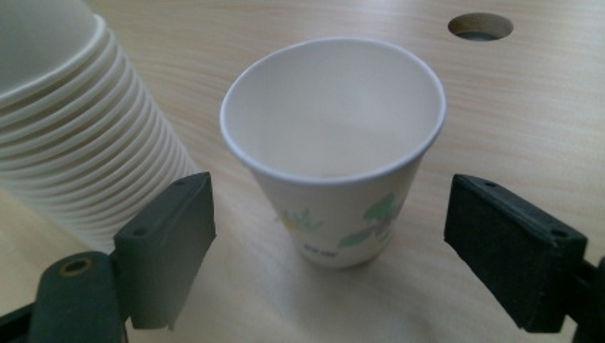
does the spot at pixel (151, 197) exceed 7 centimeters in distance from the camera yes
